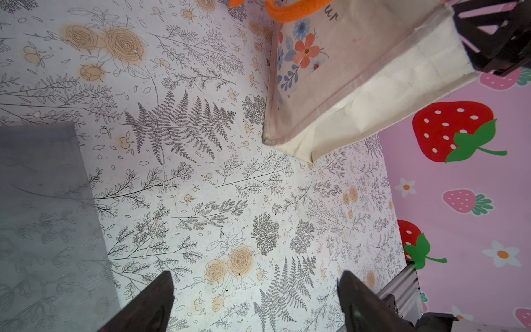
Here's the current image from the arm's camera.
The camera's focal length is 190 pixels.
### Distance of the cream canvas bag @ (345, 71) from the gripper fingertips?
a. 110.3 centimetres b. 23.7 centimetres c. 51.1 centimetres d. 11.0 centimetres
b

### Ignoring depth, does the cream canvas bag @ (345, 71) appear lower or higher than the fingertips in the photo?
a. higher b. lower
a

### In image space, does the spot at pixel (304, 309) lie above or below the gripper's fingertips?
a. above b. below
b

